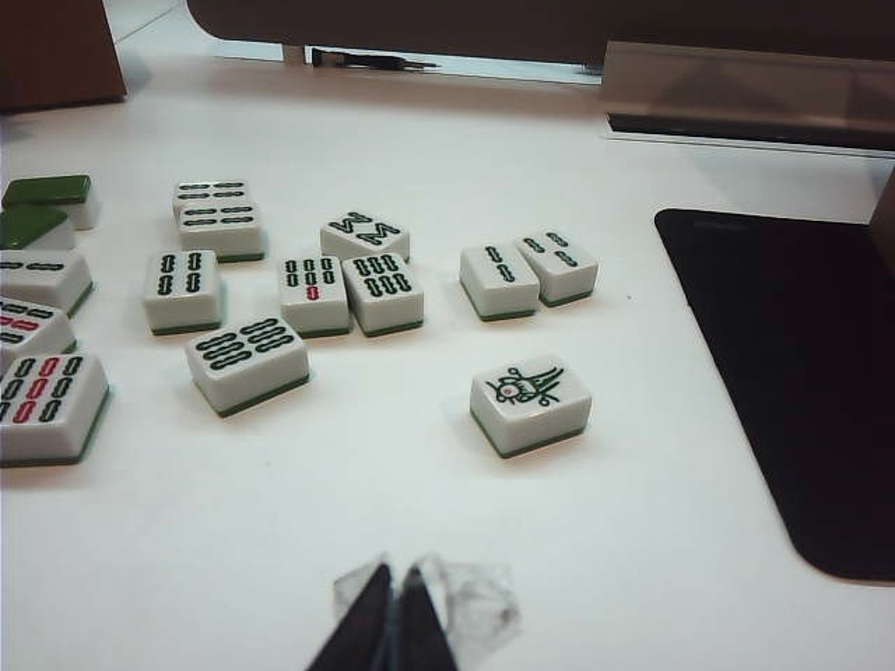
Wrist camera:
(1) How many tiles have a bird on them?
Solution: There is one tile with a bird on it.
(2) In the photo, does the bird design @ (511, 392) appear to the left of the hand? Format: JSON
Solution: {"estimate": false}
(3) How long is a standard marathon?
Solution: About 42.2 kilometres
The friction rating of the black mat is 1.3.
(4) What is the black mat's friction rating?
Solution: 1.3
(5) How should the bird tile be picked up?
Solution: Grip it gently by opposite sides.
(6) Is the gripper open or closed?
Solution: The gripper looks closed or nearly closed.
